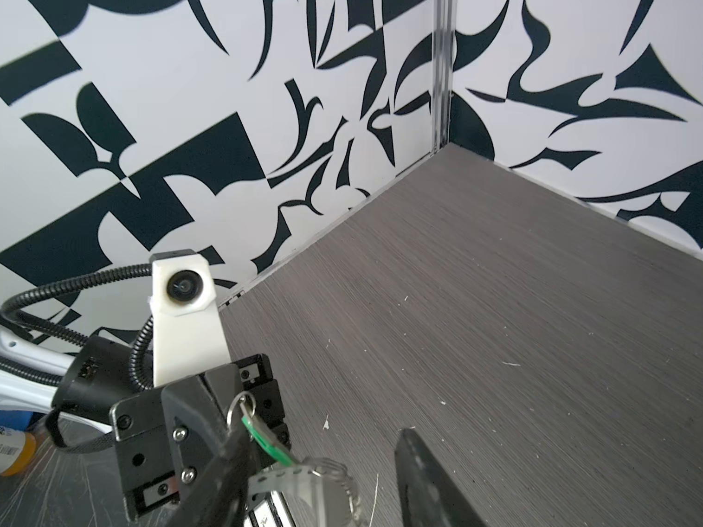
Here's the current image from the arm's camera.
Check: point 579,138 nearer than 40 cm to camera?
No
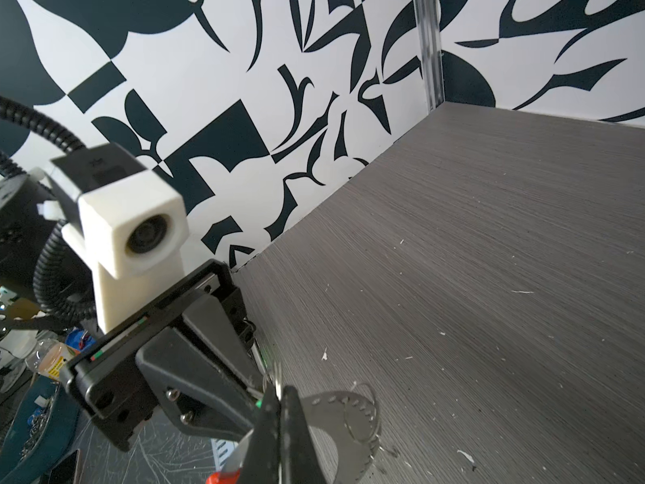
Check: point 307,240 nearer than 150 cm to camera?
Yes
